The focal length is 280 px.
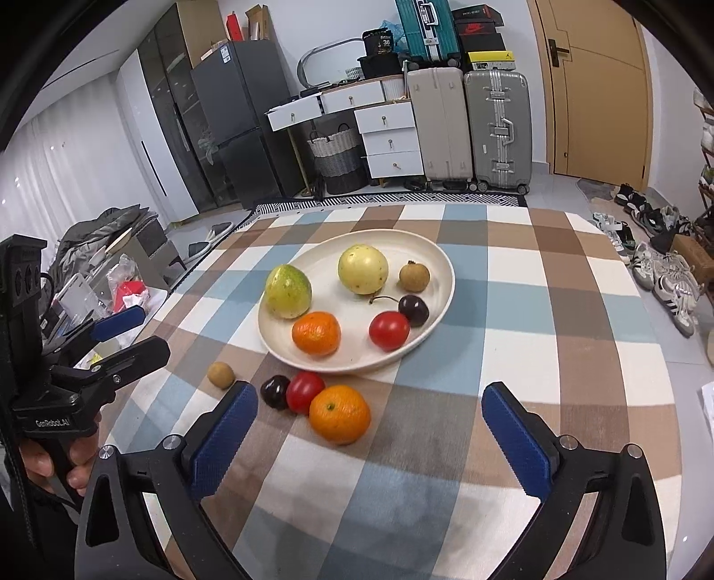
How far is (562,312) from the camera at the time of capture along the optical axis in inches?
8.84

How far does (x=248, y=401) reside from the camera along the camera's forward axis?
0.10 meters

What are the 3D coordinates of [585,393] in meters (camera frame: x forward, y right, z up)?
(0.165, 0.176, -0.070)

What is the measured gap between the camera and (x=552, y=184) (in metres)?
1.50

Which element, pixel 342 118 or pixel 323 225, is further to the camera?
pixel 342 118

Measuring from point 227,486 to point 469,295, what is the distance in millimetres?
294

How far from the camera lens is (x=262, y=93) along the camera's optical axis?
4.874 feet

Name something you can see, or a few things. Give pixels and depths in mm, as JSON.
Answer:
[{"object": "brown fruit", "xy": [221, 375], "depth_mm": 240}, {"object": "cream plate", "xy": [442, 268], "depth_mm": 279}, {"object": "dark cherry", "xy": [275, 391], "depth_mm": 209}, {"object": "orange", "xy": [340, 414], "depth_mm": 173}, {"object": "red tomato", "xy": [305, 391], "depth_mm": 200}]

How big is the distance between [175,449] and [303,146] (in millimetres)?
2266

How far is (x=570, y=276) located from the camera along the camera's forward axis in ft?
0.83

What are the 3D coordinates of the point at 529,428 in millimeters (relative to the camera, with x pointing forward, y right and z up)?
(71, 51, -39)

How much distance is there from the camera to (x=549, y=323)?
222 mm

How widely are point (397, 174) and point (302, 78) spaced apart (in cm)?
118.0

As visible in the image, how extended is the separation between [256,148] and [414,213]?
1939 mm

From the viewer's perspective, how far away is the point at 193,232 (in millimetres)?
2348

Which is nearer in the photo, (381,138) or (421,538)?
(421,538)

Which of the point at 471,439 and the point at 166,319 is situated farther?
the point at 166,319

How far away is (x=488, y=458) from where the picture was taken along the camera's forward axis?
0.16 m
